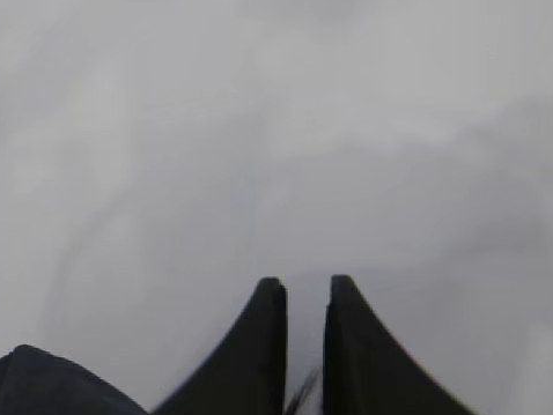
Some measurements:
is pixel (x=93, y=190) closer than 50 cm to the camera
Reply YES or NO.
YES
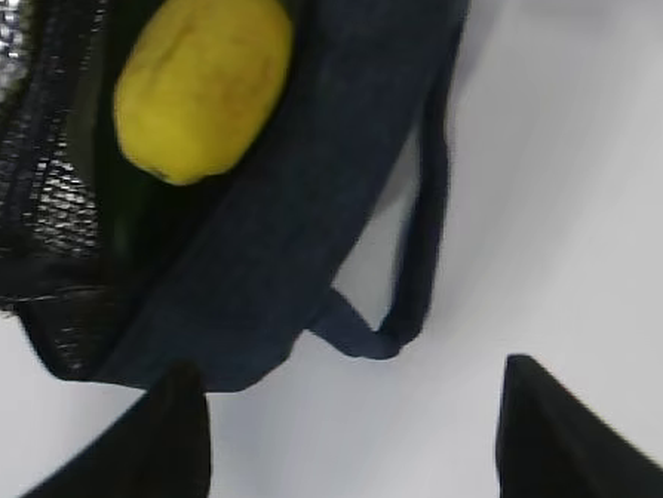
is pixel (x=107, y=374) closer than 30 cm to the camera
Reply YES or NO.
YES
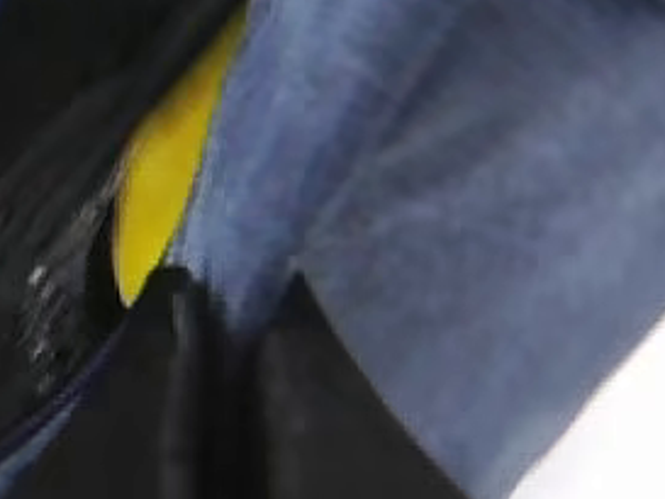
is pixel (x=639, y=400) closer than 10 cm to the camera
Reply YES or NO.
NO
